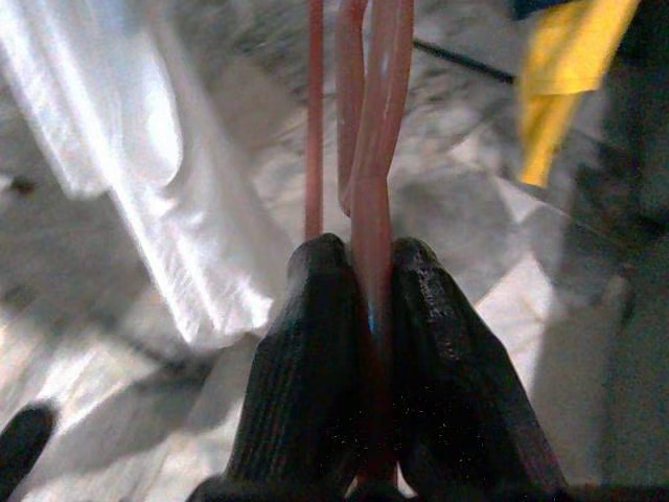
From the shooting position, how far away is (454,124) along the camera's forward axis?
108.6 centimetres

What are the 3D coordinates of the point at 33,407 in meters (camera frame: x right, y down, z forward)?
(-0.487, 0.256, 0.683)

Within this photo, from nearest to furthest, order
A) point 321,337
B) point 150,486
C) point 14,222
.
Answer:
point 321,337
point 150,486
point 14,222

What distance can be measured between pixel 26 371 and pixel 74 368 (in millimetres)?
75

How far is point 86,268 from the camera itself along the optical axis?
2.729 feet

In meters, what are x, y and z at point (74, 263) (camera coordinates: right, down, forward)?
(-0.516, 0.030, 0.836)

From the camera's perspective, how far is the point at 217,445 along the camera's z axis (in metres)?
0.685

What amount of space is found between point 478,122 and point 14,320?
3.609 ft

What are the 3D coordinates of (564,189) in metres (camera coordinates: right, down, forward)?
(0.542, -0.138, 1.008)

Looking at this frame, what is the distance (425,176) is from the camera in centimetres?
99.0

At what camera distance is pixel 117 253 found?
85.2cm

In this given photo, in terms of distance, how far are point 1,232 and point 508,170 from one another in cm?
111.2

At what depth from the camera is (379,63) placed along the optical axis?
7.6cm

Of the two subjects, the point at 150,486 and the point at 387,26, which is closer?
the point at 387,26

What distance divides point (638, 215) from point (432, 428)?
1130mm

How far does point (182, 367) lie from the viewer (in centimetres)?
73.9

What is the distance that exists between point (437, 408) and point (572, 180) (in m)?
1.130

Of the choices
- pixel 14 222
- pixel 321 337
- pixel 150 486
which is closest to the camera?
pixel 321 337

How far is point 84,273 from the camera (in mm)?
825

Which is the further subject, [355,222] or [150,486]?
[150,486]

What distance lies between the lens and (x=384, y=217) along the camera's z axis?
3.04 inches

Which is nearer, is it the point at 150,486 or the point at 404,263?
the point at 404,263

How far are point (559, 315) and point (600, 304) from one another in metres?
0.096
